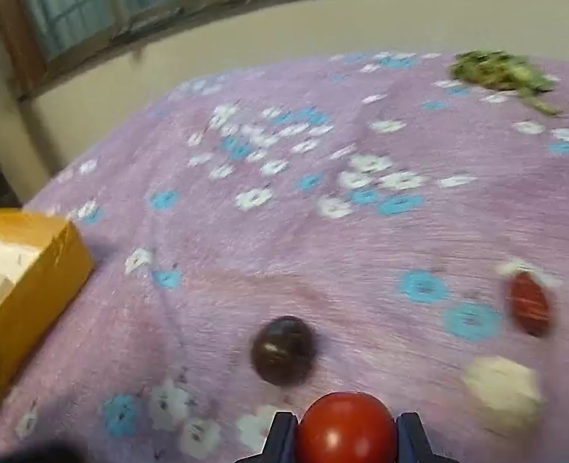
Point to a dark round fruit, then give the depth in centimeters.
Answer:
[282, 348], 14.8 centimeters

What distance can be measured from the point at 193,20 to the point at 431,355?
137.9 centimetres

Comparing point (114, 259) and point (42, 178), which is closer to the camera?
point (114, 259)

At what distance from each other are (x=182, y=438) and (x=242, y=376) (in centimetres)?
3.7

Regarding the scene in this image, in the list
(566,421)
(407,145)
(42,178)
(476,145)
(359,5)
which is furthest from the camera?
(42,178)

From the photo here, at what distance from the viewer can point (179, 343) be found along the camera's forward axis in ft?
0.623

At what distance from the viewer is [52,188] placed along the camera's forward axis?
0.454m

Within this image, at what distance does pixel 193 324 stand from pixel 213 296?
0.019 m

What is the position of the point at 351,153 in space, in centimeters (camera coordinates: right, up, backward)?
(4.8, 5.8, -29.8)

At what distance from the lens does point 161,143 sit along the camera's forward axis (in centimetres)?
43.0

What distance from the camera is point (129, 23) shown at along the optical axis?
144.5 cm

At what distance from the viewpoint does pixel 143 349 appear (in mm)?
195

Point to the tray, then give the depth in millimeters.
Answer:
(31, 306), 224 millimeters

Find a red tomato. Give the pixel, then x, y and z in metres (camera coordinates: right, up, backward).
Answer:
[346,454], at (0.015, -0.055, -0.091)

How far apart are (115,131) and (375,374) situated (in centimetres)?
52.9

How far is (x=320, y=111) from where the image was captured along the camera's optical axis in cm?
38.6

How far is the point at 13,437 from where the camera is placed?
173 millimetres

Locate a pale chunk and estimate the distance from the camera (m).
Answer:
(503, 394), 0.109 m

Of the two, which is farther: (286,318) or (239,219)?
(239,219)

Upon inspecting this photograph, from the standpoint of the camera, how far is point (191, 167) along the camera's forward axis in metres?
0.359

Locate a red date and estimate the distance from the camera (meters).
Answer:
(530, 300), 0.139 meters

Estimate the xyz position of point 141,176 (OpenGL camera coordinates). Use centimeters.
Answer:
(-13.6, 5.6, -37.7)
